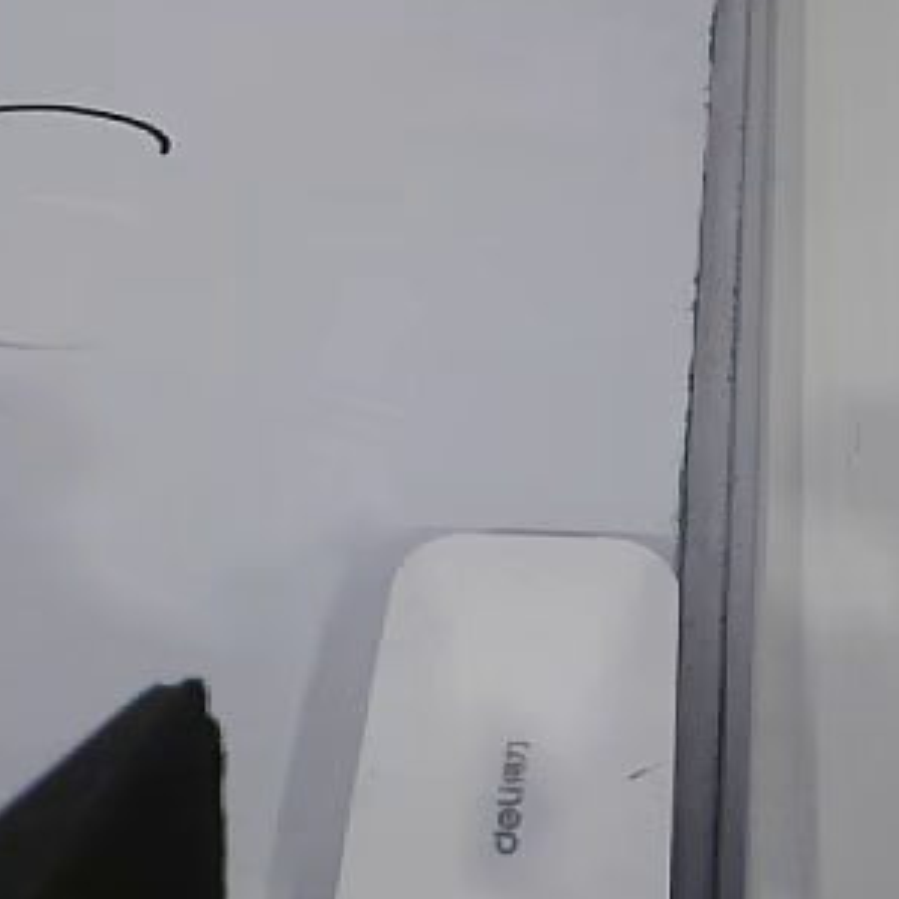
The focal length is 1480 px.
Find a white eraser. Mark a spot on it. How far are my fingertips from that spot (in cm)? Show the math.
Where the fingertips would meet: at (590, 774), depth ≈ 12.1 cm
White eraser: at (502, 864), depth ≈ 27.2 cm
Ahead = object depth - fingertip depth = 27.2 - 12.1 = 15.1 cm
Right of the fingertips ≈ -1.8 cm
Down from the fingertips ≈ 4.8 cm
Total distance = √(ahead² + right² + down²) = √(15.1² + (-1.8)² + 4.8²) = 15.9 cm
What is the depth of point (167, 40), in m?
0.464
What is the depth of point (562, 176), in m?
0.428
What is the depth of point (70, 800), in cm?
9.5
